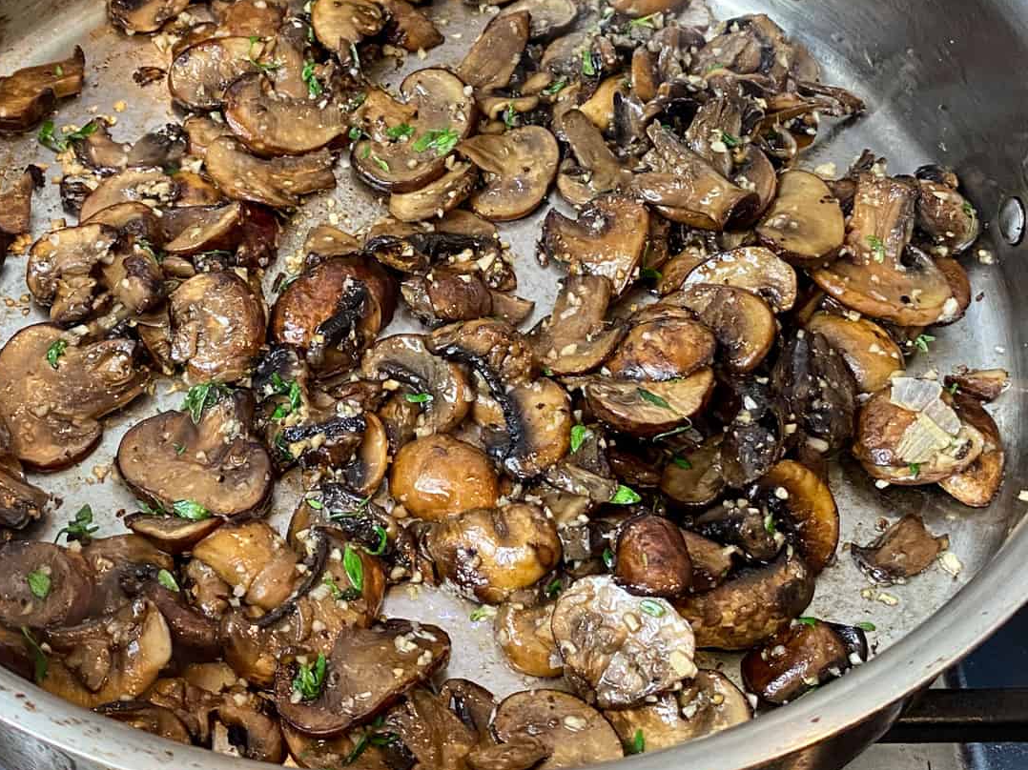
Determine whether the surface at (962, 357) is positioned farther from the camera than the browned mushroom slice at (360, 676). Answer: yes
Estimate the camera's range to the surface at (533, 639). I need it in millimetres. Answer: 426
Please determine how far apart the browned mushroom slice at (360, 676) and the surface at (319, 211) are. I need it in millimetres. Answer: 151
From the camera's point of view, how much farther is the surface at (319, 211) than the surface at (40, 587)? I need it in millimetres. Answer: 100
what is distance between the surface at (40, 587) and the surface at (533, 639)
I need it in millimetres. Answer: 110
